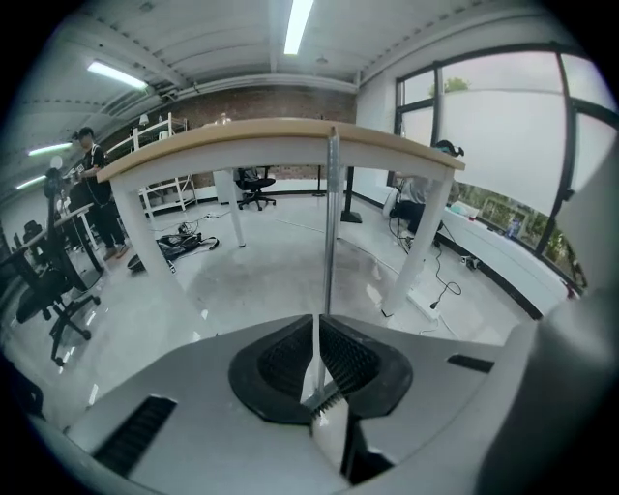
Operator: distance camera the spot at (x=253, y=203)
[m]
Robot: 2.420 m.
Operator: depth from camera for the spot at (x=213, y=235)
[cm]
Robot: 137.0 cm.
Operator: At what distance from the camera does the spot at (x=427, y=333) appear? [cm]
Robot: 55.1 cm.
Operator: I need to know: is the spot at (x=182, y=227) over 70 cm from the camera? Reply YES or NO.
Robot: YES.
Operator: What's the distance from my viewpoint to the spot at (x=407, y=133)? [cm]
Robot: 176.2 cm.
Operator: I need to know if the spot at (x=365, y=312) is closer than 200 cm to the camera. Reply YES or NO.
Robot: YES.
